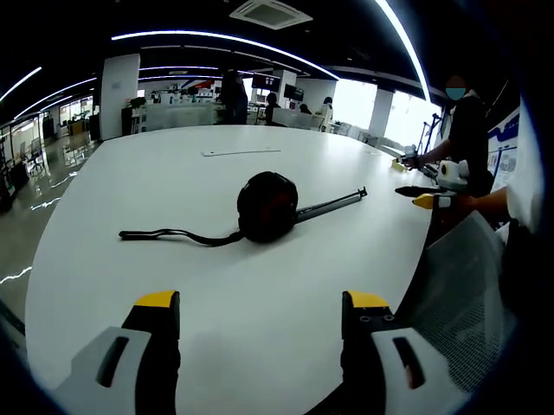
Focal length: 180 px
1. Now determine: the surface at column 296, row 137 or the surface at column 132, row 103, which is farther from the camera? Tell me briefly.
The surface at column 132, row 103, I'd say.
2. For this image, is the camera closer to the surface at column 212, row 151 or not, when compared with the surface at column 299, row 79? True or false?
True.
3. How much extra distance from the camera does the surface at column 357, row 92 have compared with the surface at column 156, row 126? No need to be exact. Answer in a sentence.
My estimate is 157 inches.
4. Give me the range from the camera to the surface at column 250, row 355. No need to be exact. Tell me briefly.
Approximately 5 inches.
